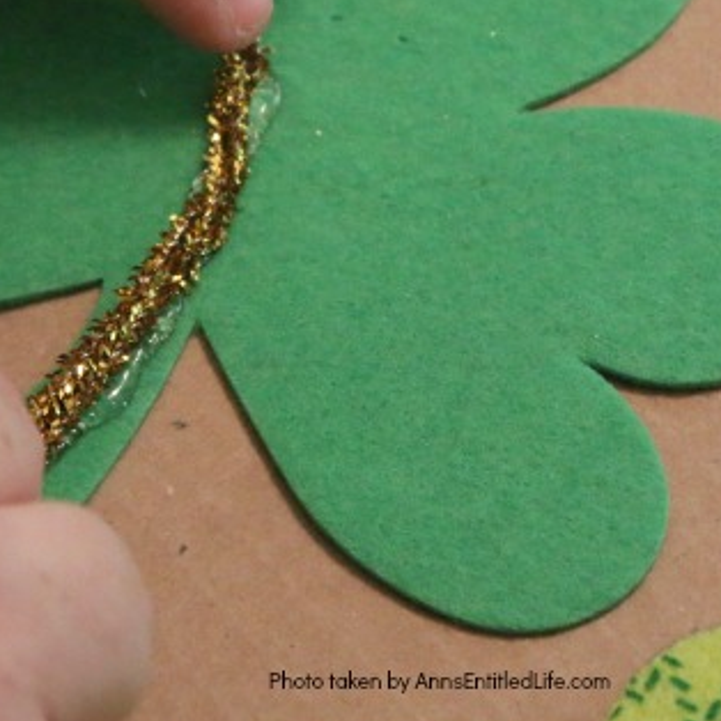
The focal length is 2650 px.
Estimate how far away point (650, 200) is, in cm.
25.8
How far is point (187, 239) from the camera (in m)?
0.259
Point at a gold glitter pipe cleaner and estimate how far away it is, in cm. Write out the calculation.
Pixel: (161, 260)
Opposite edges: (47, 458), (267, 58)
Span in the image = √((267 - 47)² + (458 - 58)²) = 457 px
Real span ≈ 4.4 cm
Depth = focal length · real span / span in the image = 2650 · 4.4 / 457 = 25.5 cm
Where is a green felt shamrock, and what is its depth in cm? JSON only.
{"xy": [347, 214], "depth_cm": 26.1}
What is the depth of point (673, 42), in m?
0.273
